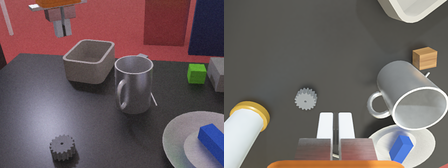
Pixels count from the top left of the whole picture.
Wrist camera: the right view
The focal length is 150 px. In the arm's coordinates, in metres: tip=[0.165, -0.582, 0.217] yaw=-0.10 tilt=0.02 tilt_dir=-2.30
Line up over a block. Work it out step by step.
Block: pixel (400, 149)
Going straight down, the gripper lands at: (336, 55)
Error right in the picture ≈ 0.171 m
Error up in the picture ≈ -0.240 m
Picture right, in the arm's axes = (cos(yaw), sin(yaw)) = (cos(-0.10), sin(-0.10)) = (0.995, -0.100)
Picture up, in the arm's axes = (-sin(yaw), cos(yaw)) = (0.100, 0.995)
Move = error right × picture right + error up × picture up = 0.171 × (0.995, -0.100) + (-0.240) × (0.100, 0.995) = (0.146, -0.256) m
Target = tip + move = (0.165, -0.582) + (0.146, -0.256) = (0.311, -0.838) m
Length of the move = √(0.146² + (-0.256)²) = 0.295 m
Lined up to begin with (within 0.02 m)? 0.295 ≥ 0.02, so no
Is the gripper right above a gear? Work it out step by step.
Gear: pixel (306, 98)
Going straight down, the gripper lands at: (336, 55)
Error right in the picture ≈ -0.067 m
Error up in the picture ≈ -0.094 m
Picture right, in the arm's axes = (cos(yaw), sin(yaw)) = (cos(-0.10), sin(-0.10)) = (0.995, -0.100)
Picture up, in the arm's axes = (-sin(yaw), cos(yaw)) = (0.100, 0.995)
Move = error right × picture right + error up × picture up = -0.067 × (0.995, -0.100) + (-0.094) × (0.100, 0.995) = (-0.076, -0.087) m
Target = tip + move = (0.165, -0.582) + (-0.076, -0.087) = (0.089, -0.669) m
Length of the move = √((-0.076)² + (-0.087)²) = 0.116 m
Lined up (within 0.02 m)? 0.116 ≥ 0.02, so no
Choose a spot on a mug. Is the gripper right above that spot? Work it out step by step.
Mug: pixel (412, 105)
Going straight down, the gripper lands at: (336, 55)
Error right in the picture ≈ 0.156 m
Error up in the picture ≈ -0.085 m
Picture right, in the arm's axes = (cos(yaw), sin(yaw)) = (cos(-0.10), sin(-0.10)) = (0.995, -0.100)
Picture up, in the arm's axes = (-sin(yaw), cos(yaw)) = (0.100, 0.995)
Move = error right × picture right + error up × picture up = 0.156 × (0.995, -0.100) + (-0.085) × (0.100, 0.995) = (0.147, -0.100) m
Target = tip + move = (0.165, -0.582) + (0.147, -0.100) = (0.312, -0.682) m
Length of the move = √(0.147² + (-0.100)²) = 0.178 m
Lined up (within 0.02 m)? 0.178 ≥ 0.02, so no
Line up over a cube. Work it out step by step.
Cube: pixel (424, 58)
Going straight down, the gripper lands at: (336, 55)
Error right in the picture ≈ 0.164 m
Error up in the picture ≈ 0.005 m
Picture right, in the arm's axes = (cos(yaw), sin(yaw)) = (cos(-0.10), sin(-0.10)) = (0.995, -0.100)
Picture up, in the arm's axes = (-sin(yaw), cos(yaw)) = (0.100, 0.995)
Move = error right × picture right + error up × picture up = 0.164 × (0.995, -0.100) + 0.005 × (0.100, 0.995) = (0.164, -0.011) m
Target = tip + move = (0.165, -0.582) + (0.164, -0.011) = (0.329, -0.593) m
Length of the move = √(0.164² + (-0.011)²) = 0.164 m
Lined up to begin with (within 0.02 m)? 0.164 ≥ 0.02, so no
